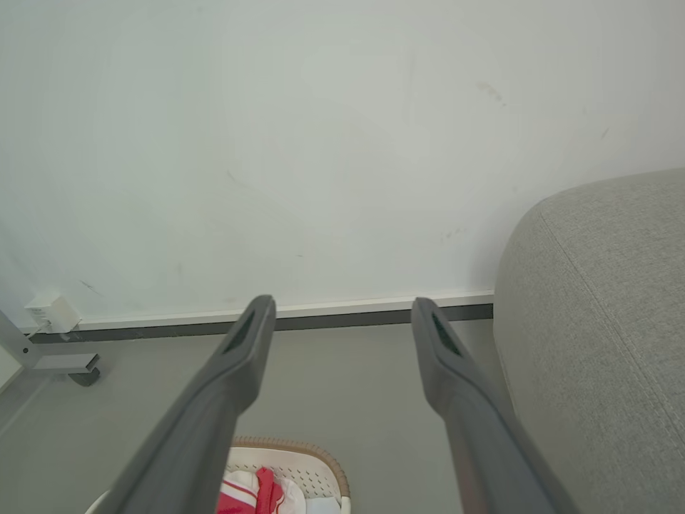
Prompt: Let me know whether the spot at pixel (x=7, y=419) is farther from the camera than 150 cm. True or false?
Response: False

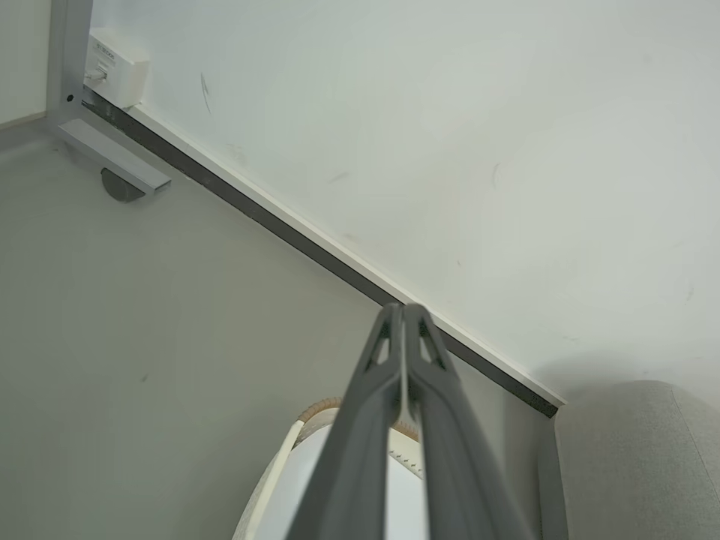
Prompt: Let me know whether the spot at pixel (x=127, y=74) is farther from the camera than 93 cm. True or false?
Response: False

